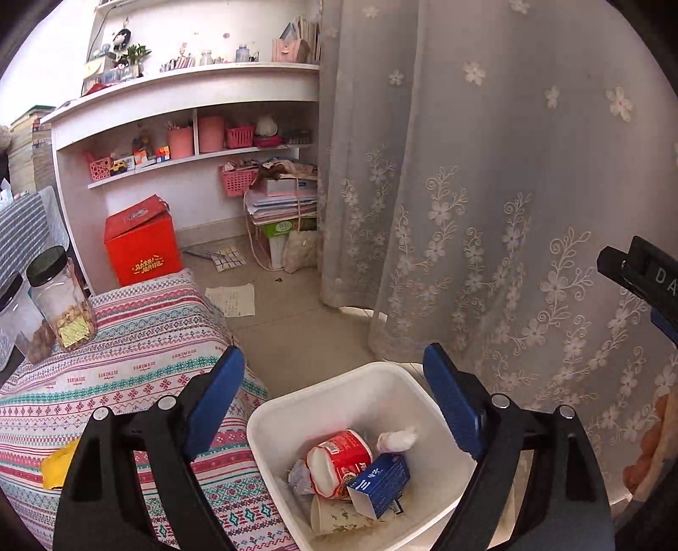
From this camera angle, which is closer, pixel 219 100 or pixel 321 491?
pixel 321 491

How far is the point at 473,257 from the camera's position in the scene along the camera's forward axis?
42.5cm

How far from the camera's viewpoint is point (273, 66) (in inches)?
20.88

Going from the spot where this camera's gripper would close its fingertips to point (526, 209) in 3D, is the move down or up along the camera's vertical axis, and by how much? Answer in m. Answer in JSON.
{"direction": "up", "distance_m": 0.144}

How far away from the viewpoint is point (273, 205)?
0.837 meters

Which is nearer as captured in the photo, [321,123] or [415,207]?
[415,207]

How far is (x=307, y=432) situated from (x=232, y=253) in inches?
36.32

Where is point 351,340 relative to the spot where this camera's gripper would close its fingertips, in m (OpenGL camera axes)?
(0.050, -0.135, -0.602)

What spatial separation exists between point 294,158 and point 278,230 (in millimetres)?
462

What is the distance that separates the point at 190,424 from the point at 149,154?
3.512 ft

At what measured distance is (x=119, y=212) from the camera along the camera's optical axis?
786 millimetres

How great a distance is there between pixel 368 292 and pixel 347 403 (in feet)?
1.450

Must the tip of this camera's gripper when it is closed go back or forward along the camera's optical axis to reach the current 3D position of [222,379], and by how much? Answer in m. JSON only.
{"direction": "back", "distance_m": 0.044}

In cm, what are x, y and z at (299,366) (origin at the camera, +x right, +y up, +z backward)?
(-9.1, -22.4, -65.4)

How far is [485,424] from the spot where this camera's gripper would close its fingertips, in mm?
84

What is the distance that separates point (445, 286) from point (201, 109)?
3.394ft

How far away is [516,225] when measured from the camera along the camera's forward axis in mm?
339

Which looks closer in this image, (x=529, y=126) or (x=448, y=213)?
(x=529, y=126)

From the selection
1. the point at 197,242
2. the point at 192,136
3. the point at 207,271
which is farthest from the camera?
the point at 197,242

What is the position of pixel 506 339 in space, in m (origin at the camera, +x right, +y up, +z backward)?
(0.256, -0.088, -0.320)

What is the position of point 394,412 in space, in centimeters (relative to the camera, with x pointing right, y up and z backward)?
(9.1, -20.0, -35.5)

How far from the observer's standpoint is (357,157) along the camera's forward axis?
0.563 meters

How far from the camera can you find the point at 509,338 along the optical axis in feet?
1.029

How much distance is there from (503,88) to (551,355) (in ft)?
1.291

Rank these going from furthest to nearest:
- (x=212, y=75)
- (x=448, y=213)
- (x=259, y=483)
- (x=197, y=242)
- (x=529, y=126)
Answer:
(x=197, y=242) > (x=212, y=75) > (x=448, y=213) > (x=529, y=126) > (x=259, y=483)

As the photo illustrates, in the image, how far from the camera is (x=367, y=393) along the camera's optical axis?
0.356 m

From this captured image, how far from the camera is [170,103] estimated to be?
49.5 centimetres
